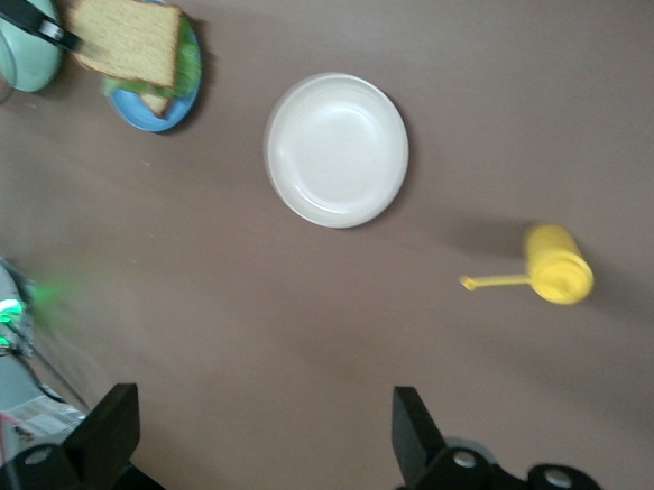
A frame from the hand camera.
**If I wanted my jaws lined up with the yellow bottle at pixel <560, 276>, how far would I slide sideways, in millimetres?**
242 millimetres to the right

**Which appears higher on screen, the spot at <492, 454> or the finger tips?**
the finger tips

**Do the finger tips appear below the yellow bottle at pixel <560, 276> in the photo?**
yes

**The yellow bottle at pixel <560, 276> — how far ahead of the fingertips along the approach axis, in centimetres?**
~21.3 centimetres

